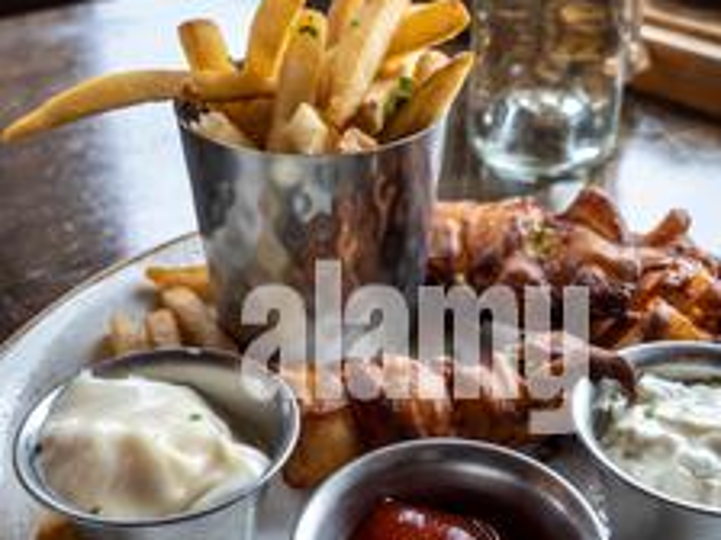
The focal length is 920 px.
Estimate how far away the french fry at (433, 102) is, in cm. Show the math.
Endpoints: (468, 51), (395, 140)
True size ≈ 3.4 cm
Size in the image = √((468 - 395)² + (140 - 51)²) = 115 px
Distance from the camera = focal length × true size / size in the image = 920 × 3.4 / 115 = 27.2 cm
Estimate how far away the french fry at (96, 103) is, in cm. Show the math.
Endpoints: (7, 126), (191, 77)
True size ≈ 5.6 cm
Size in the image = √((191 - 7)² + (126 - 77)²) = 190 px
Distance from the camera = focal length × true size / size in the image = 920 × 5.6 / 190 = 27.1 cm
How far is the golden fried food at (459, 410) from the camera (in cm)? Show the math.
Endpoints: (302, 423), (637, 379)
True size ≈ 8.9 cm
Size in the image = √((637 - 302)² + (423 - 379)²) = 338 px
Distance from the camera = focal length × true size / size in the image = 920 × 8.9 / 338 = 24.2 cm
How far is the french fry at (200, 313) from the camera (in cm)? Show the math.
Endpoints: (175, 286), (219, 349)
True size ≈ 2.4 cm
Size in the image = √((219 - 175)² + (349 - 286)²) = 77 px
Distance from the camera = focal length × true size / size in the image = 920 × 2.4 / 77 = 28.7 cm
